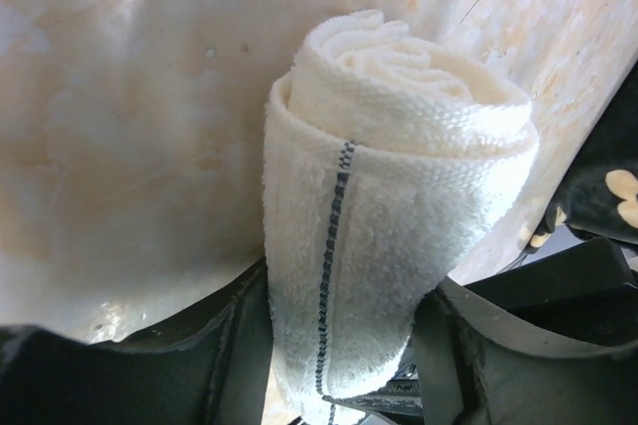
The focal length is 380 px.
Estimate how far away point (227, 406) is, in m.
0.083
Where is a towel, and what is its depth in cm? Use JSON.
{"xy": [402, 141], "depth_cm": 7.5}
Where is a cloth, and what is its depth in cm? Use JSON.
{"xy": [632, 197], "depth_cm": 54.3}
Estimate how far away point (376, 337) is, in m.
0.113
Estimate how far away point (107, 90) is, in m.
0.077
